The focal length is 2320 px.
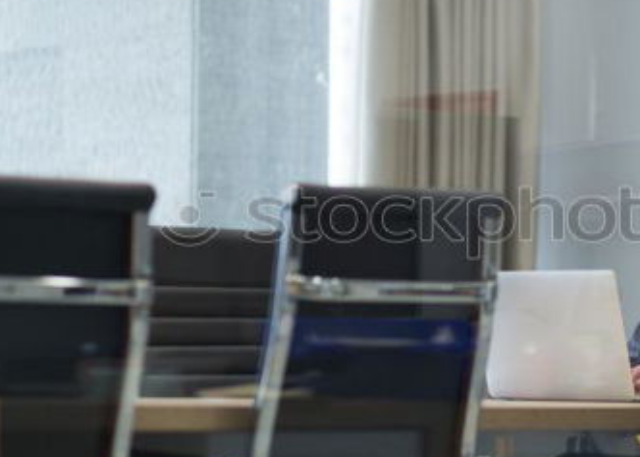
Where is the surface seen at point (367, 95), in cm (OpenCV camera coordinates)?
(11, -30, 520)

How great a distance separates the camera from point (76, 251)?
4.01 meters

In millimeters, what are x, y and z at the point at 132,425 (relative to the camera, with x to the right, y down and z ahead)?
(-332, 348, 4135)

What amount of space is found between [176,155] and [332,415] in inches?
32.9

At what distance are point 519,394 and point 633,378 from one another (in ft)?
1.03

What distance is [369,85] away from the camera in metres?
5.21

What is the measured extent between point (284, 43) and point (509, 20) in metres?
0.63

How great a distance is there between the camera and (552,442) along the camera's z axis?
4829 mm

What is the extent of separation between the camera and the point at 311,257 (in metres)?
4.20

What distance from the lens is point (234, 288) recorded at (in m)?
4.86

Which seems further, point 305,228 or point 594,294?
point 594,294

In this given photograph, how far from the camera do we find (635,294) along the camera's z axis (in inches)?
210

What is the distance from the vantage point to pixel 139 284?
4.06 metres

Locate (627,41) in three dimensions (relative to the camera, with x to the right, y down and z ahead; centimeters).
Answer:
(74, -45, 560)

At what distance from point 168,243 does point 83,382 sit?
755mm

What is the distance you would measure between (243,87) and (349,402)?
3.30ft

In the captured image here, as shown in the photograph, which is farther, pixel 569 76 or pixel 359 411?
pixel 569 76

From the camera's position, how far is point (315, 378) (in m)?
4.27

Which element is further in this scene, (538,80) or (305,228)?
(538,80)

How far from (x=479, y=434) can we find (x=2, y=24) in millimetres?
1306

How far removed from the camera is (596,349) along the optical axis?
5.01m
